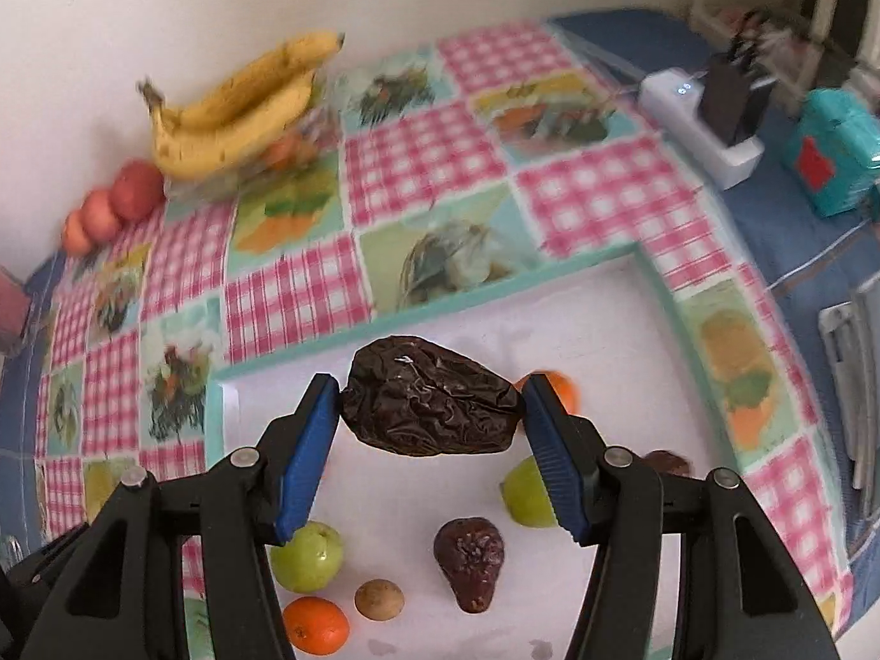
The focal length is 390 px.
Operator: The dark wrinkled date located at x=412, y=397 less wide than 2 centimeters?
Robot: no
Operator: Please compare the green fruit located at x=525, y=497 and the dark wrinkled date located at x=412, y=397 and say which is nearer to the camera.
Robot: the dark wrinkled date
